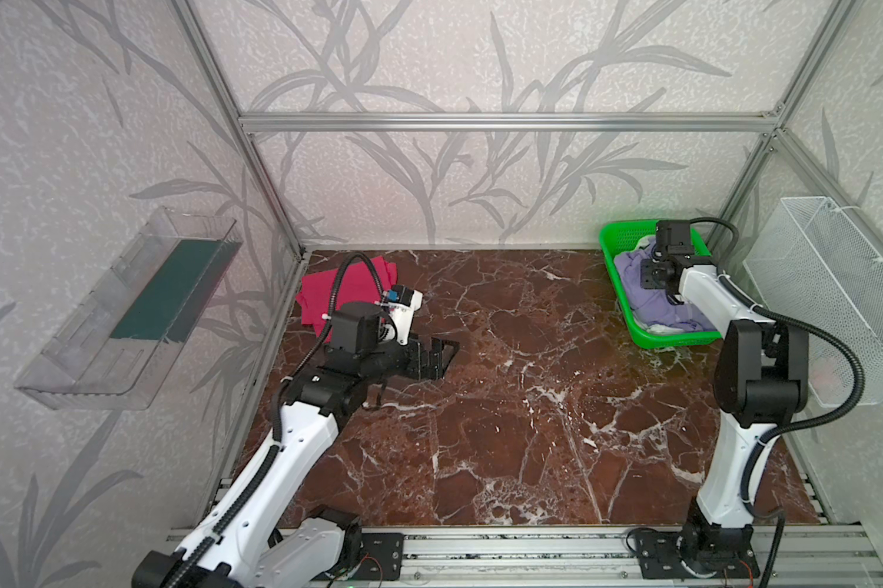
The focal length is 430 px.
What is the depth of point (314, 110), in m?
0.966
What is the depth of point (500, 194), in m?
1.152
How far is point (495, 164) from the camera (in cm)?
108.3
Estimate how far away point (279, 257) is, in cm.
120.9
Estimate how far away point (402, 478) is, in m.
0.839
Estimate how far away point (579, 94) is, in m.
0.950
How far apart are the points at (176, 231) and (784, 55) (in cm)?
124.0
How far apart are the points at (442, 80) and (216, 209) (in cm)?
55.8
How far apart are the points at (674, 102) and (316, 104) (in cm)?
79.6
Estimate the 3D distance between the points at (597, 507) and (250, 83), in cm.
110.4
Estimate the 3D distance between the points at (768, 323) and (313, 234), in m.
1.121
